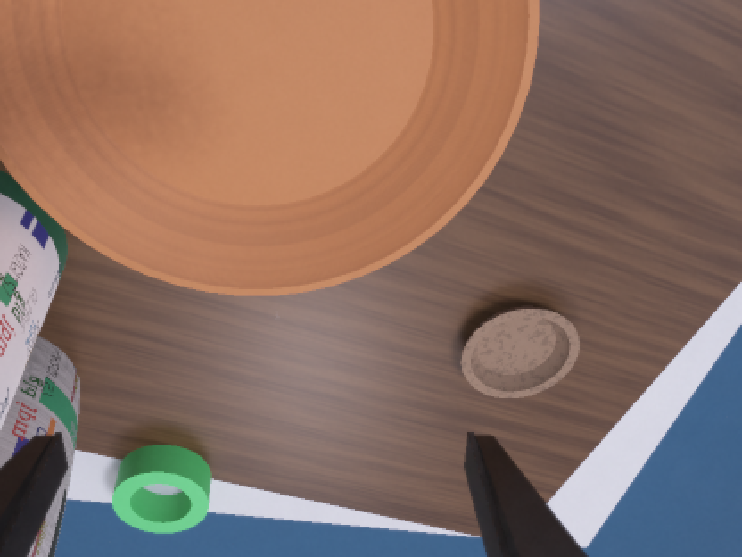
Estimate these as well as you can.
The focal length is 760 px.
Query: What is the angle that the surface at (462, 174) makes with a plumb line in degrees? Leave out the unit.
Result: 56
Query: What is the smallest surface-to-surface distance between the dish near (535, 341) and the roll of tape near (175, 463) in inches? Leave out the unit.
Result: 5.8
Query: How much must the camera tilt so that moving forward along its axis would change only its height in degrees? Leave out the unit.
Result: 36
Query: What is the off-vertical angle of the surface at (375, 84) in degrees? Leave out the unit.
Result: 90
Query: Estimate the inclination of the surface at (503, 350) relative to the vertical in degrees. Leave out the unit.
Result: 90
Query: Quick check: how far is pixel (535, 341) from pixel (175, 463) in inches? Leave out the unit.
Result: 7.6
